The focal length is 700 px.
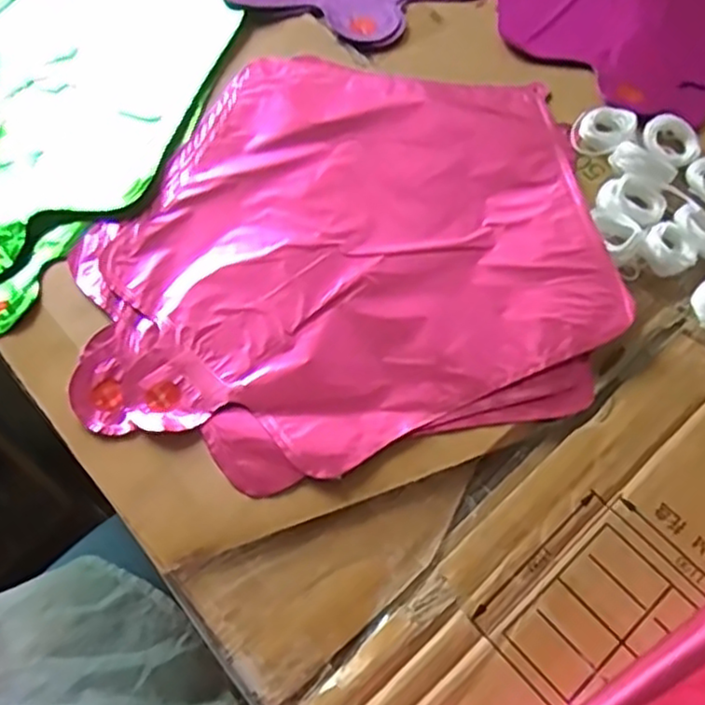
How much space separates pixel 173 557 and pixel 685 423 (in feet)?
0.730

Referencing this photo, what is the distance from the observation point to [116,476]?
0.299m

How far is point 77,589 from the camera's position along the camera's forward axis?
44.7cm

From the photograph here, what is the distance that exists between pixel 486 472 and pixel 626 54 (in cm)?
27.5

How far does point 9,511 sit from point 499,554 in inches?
39.40

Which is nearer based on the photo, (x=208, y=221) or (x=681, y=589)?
(x=681, y=589)

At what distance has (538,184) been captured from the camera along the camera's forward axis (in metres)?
0.357

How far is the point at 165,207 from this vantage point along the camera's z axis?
14.09 inches

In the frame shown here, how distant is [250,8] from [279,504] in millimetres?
303

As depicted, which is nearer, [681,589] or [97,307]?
[681,589]

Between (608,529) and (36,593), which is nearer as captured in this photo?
(608,529)

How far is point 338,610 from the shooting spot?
27.7 centimetres

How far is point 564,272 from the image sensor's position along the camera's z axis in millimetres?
329

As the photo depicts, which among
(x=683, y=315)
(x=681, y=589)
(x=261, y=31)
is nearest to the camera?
(x=681, y=589)

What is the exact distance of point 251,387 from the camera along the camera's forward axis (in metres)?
0.311

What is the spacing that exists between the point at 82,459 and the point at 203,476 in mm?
57

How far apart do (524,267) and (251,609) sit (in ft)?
0.645

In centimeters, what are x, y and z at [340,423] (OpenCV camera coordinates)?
(-0.5, 3.1, 30.0)

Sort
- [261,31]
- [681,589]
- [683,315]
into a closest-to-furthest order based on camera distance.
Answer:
[681,589]
[683,315]
[261,31]

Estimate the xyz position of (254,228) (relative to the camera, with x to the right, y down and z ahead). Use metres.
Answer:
(-0.050, -0.062, 0.353)

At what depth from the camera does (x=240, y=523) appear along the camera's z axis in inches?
11.29

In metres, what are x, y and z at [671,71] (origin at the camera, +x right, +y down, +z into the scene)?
(0.185, -0.163, 0.406)

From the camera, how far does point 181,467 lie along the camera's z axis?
0.297m
